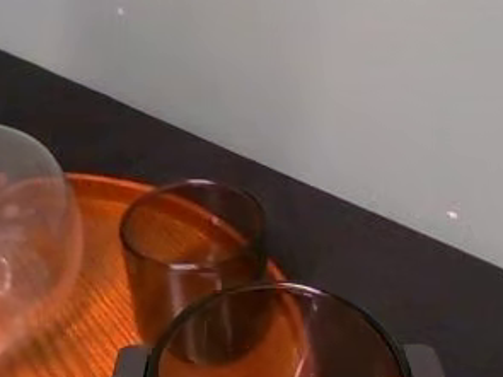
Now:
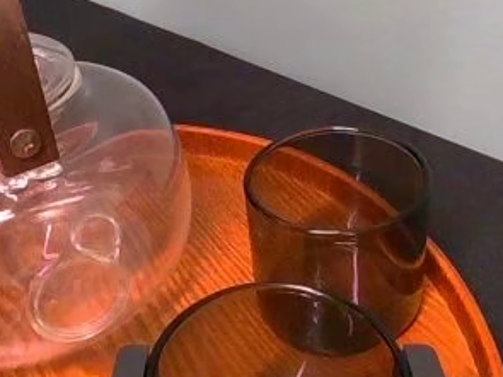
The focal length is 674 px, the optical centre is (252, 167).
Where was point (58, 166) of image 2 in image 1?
out of view
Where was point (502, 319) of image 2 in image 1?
hidden
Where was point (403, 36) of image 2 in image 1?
[274, 97]
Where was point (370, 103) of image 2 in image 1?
[251, 152]
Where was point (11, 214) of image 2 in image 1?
out of view
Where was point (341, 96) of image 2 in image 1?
[228, 146]
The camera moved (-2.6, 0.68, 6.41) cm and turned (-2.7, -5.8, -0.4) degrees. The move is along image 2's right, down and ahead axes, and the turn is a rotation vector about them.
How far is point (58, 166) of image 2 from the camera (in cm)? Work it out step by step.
Same point in image 1: out of view, so can't triangulate
Depth ~ 22.9 cm
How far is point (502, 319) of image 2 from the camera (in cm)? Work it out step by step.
Same point in image 1: hidden, so can't triangulate
Depth ~ 26.5 cm
